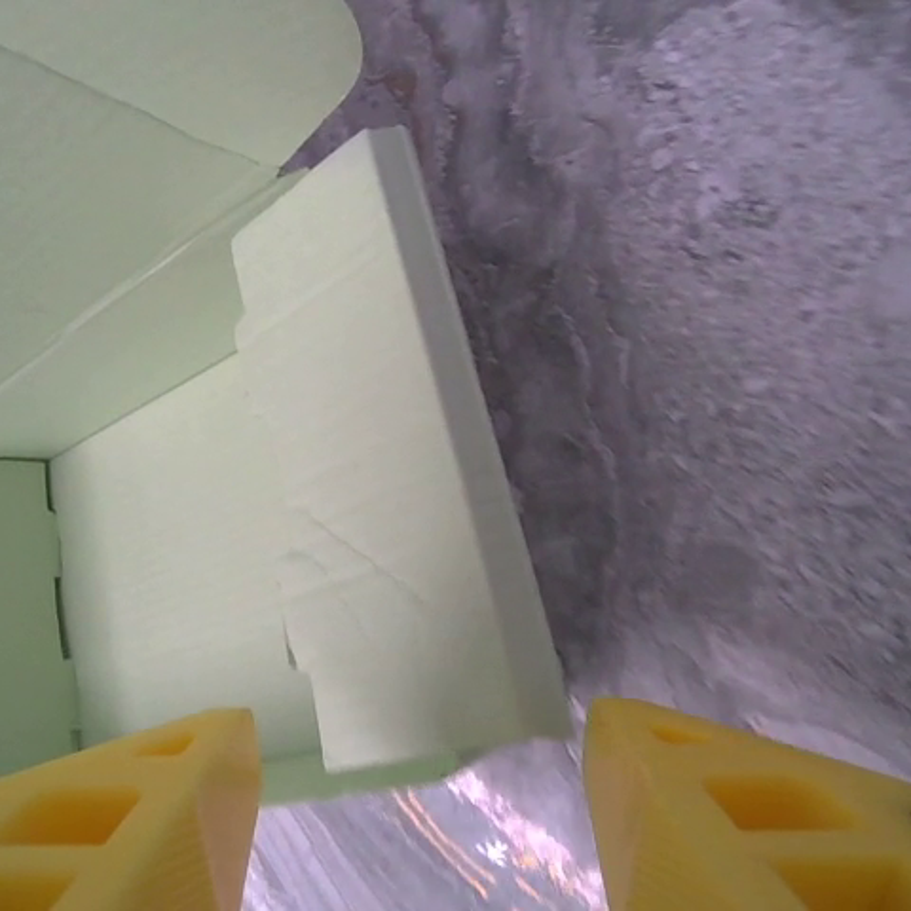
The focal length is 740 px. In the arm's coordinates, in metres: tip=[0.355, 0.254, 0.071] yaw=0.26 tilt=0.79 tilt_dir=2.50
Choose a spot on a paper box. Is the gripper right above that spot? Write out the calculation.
Paper box: pixel (167, 369)
Spot straight below the gripper: (465, 719)
Error right in the picture: about -0.096 m
Error up in the picture: about 0.072 m
Picture right, in the arm's axes = (cos(yaw), sin(yaw)) = (cos(0.26), sin(0.26)) = (0.966, 0.257)
Picture up, in the arm's axes = (-sin(yaw), cos(yaw)) = (-0.257, 0.966)
Move = error right * picture right + error up * picture up = -0.096 * (0.966, 0.257) + 0.072 * (-0.257, 0.966) = (-0.111, 0.045) m
Target = tip + move = (0.355, 0.254) + (-0.111, 0.045) = (0.244, 0.299) m
Length of the move = sqrt((-0.111)^2 + 0.045^2) = 0.120 m
Lined up (within 0.02 m)? 0.120 >= 0.02, so no
